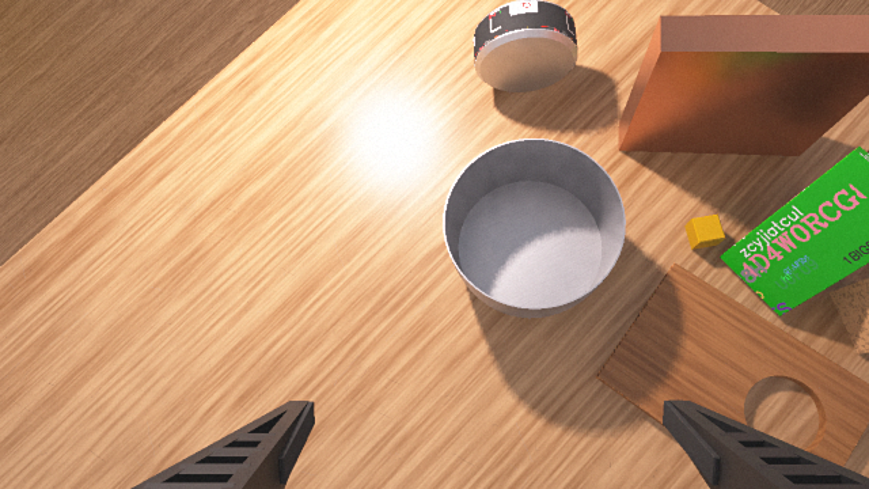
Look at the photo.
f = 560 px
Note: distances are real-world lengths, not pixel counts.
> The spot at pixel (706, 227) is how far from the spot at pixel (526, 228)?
about 5 in
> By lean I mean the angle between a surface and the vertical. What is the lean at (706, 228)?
about 90°
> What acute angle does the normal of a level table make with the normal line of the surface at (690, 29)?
about 0°
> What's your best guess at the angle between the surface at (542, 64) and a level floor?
about 90°
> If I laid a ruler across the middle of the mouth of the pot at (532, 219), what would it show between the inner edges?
about 5 in
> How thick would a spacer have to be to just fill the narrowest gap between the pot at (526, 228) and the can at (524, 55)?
about 3 in
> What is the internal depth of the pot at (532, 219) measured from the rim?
about 3 in
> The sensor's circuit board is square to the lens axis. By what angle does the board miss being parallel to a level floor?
about 18°
